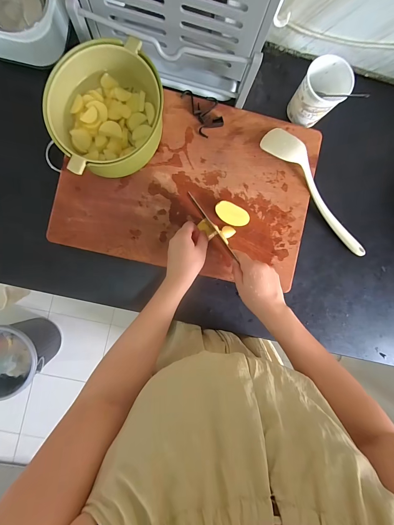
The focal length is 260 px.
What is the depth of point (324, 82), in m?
0.471
